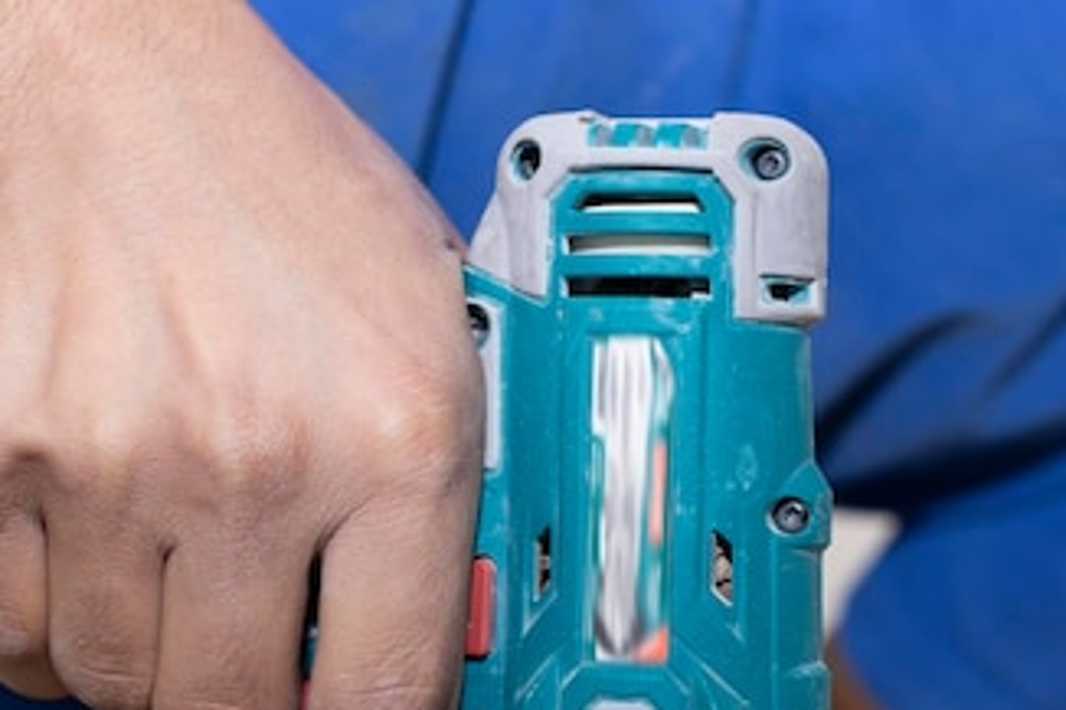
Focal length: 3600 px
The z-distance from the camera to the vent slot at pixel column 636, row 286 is 0.589 m.
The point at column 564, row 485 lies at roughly 0.593 m from the camera.
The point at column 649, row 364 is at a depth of 0.584 m.
